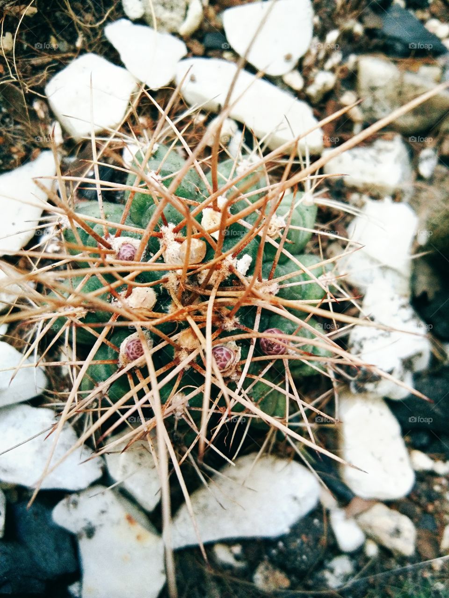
the dark stone at (x=44, y=540) observed depth ... 20.8 centimeters
the white rock at (x=248, y=502) major axis length ... 5.3 centimeters
the white rock at (x=248, y=502) width estimate ... 2.9 centimeters
farther from lens, the white rock at (x=248, y=502) or the barrel cactus at (x=191, y=294) ... the white rock
gripper opening for the barrel cactus at (x=191, y=294) ... 7.5 centimeters
